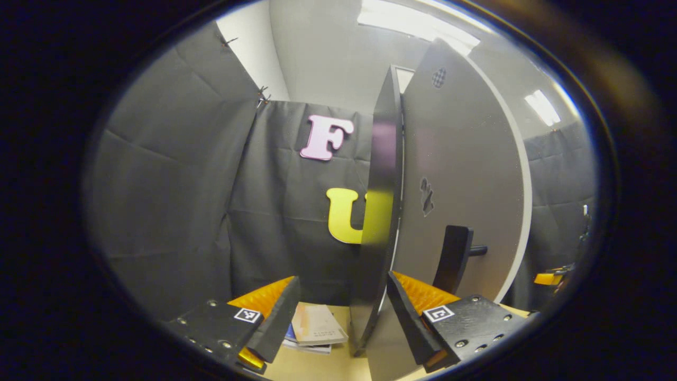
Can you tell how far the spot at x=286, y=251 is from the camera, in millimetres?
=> 820 mm.
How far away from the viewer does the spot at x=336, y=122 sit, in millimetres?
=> 1032 mm.
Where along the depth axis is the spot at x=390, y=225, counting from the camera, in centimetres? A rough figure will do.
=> 33 cm.
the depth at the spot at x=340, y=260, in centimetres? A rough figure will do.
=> 88 cm.
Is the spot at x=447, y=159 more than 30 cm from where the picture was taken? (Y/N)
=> N.
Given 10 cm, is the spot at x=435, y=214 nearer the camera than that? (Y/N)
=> N.
